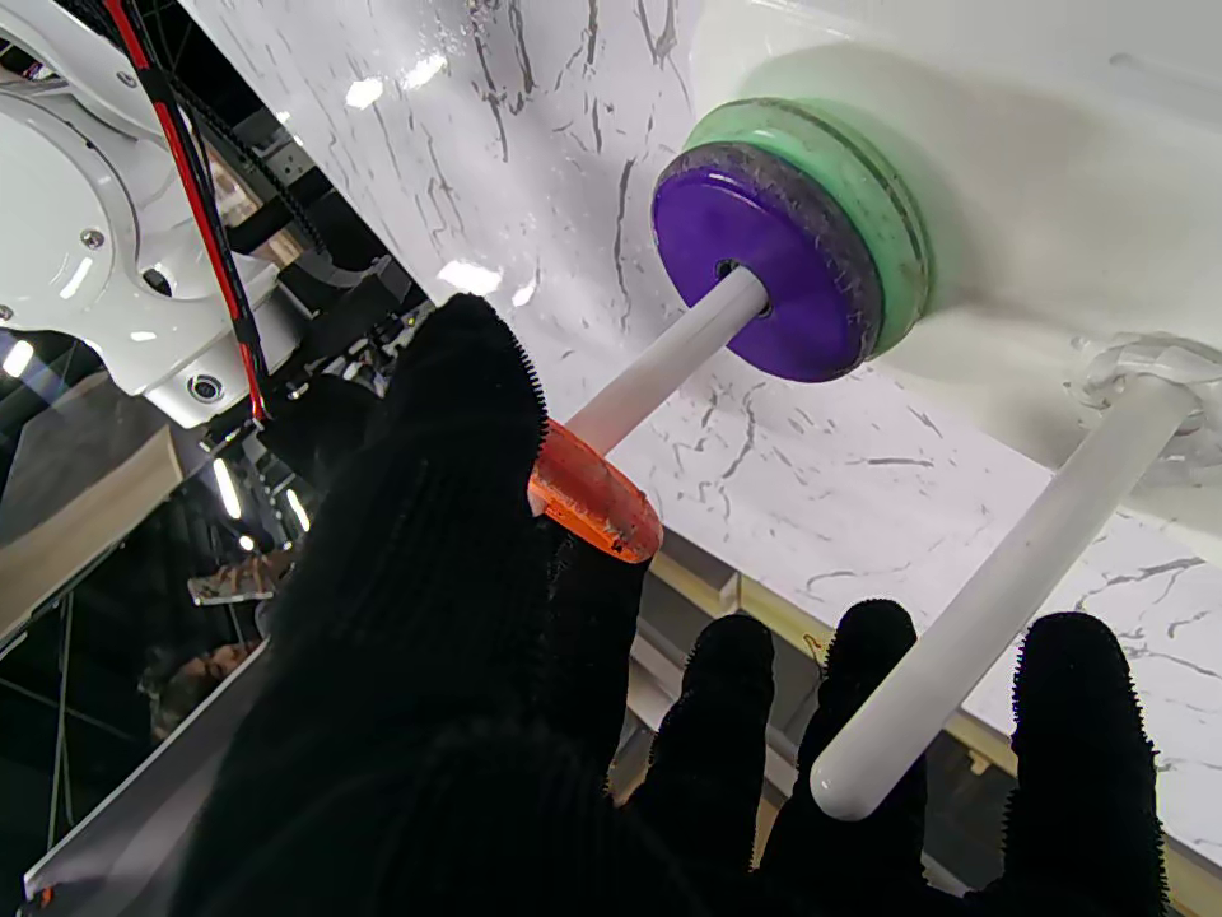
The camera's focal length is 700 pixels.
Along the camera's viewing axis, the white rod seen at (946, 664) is 9.9cm out.
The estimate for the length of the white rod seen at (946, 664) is 8.6cm.
